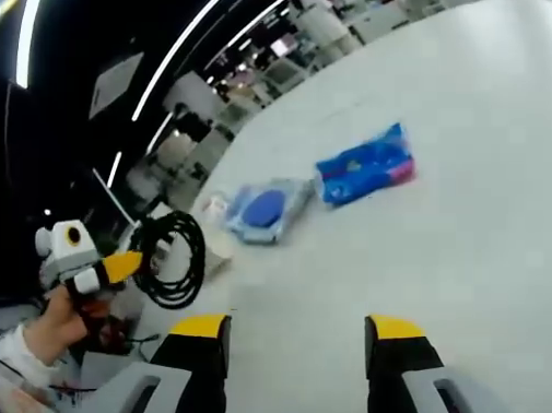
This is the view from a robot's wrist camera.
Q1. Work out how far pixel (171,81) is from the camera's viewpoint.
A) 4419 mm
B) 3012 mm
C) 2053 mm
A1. A

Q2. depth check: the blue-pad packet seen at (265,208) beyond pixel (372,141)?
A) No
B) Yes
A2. B

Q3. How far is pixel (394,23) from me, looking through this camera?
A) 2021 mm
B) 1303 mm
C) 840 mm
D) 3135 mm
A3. A

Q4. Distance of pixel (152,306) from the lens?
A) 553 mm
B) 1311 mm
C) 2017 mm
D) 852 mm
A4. A

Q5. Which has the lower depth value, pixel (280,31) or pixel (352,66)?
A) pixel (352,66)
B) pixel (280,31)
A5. A

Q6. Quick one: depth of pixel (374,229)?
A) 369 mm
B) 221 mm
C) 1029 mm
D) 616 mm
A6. B

